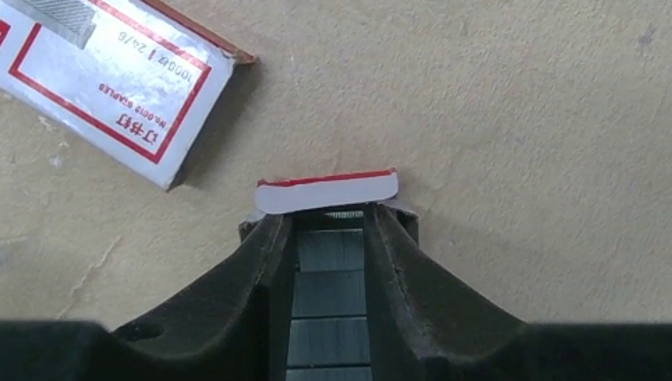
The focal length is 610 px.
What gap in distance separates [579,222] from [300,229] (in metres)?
0.073

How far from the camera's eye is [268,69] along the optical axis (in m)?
0.157

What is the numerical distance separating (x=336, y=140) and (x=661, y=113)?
3.30 inches

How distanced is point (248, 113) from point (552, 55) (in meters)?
0.080

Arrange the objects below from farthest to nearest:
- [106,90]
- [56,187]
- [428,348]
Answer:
[56,187] > [106,90] > [428,348]

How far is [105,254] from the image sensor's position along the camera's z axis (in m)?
0.165

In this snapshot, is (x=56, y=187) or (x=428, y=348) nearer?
(x=428, y=348)

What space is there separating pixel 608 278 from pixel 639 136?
0.038 m

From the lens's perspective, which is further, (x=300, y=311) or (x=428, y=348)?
(x=300, y=311)

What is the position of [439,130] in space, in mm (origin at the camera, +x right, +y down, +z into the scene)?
(27, -16, 157)

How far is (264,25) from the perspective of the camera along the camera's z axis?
0.509 ft

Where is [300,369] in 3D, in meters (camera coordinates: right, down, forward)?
(-0.009, 0.046, 0.161)

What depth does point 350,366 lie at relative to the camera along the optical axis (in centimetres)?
16.1

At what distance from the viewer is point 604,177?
157 mm

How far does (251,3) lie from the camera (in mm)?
155

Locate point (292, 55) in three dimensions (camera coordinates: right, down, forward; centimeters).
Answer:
(-1.1, -3.5, 15.6)

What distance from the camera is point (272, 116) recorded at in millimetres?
158

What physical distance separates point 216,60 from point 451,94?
60 mm

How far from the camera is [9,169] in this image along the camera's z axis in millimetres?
163

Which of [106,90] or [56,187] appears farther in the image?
[56,187]

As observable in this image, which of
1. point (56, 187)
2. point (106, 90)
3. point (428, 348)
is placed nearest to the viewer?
point (428, 348)

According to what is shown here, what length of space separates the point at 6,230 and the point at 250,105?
0.076 meters

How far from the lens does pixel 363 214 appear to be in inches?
5.99
